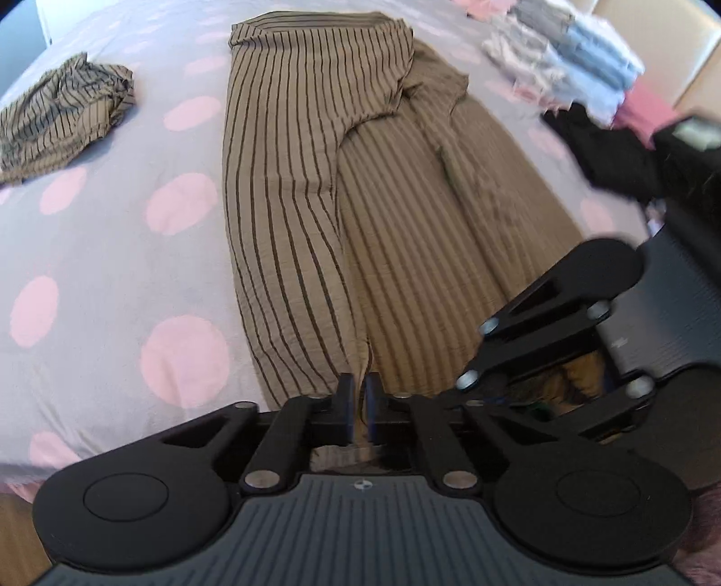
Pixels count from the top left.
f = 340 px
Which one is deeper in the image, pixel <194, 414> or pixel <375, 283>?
pixel <375, 283>
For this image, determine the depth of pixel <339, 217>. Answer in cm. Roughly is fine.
28
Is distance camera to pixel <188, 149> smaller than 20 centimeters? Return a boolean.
False
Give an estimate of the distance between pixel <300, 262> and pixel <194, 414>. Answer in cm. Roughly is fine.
13
